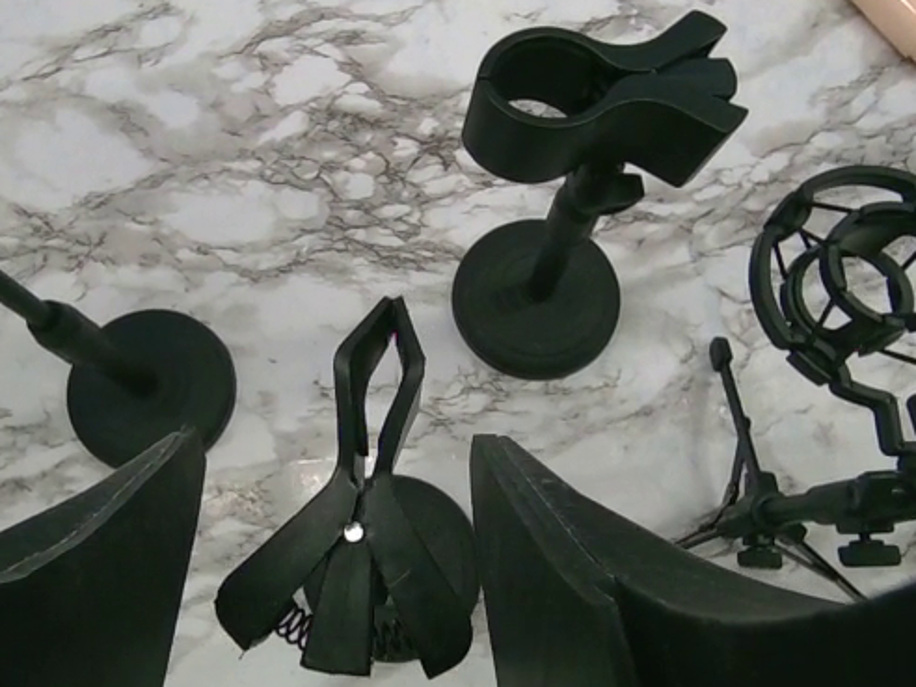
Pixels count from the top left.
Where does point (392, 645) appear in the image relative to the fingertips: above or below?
Point (392, 645) appears below the fingertips in the image.
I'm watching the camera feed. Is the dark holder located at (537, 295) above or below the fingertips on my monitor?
In the camera image, the dark holder located at (537, 295) is above the fingertips.
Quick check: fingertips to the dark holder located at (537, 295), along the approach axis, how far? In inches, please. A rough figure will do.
About 10 in.
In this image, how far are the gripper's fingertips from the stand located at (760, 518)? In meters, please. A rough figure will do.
Distance is 0.31 m.
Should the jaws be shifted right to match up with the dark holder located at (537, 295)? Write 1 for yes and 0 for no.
1
